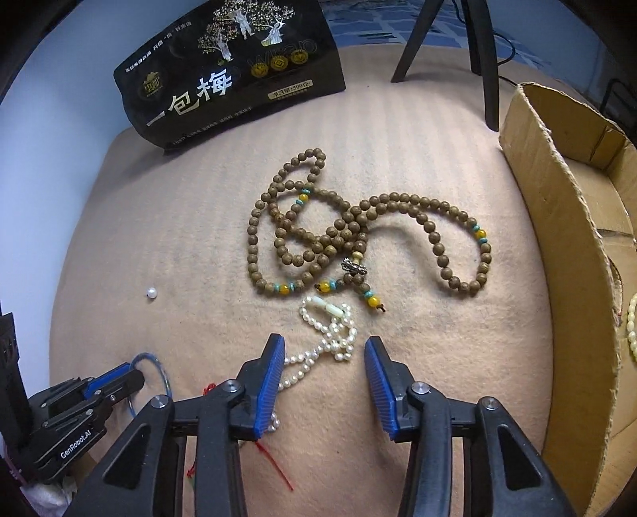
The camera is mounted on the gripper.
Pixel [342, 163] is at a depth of 16.4 cm.
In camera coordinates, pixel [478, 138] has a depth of 14.6 cm.
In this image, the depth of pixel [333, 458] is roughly 10.3 cm.
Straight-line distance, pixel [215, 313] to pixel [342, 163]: 13.7 cm.
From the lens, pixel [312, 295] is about 13.7 cm away.
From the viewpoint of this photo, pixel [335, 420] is 11.1 cm away.
